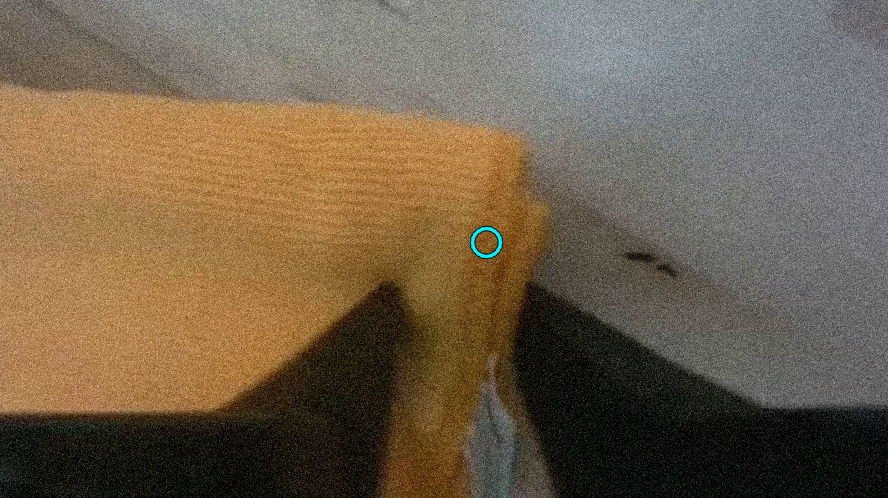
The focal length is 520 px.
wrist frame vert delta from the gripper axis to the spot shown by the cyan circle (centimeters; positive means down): -2.1
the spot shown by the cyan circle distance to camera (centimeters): 8.6
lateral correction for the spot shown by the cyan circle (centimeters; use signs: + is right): 0.3
